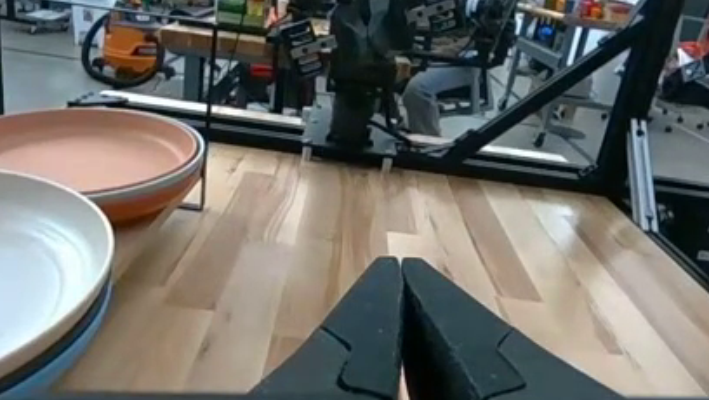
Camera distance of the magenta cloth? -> not in this picture
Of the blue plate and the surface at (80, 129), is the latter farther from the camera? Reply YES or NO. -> YES
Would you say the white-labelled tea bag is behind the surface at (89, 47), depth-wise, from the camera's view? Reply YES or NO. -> not found
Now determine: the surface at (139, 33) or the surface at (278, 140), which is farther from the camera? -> the surface at (139, 33)
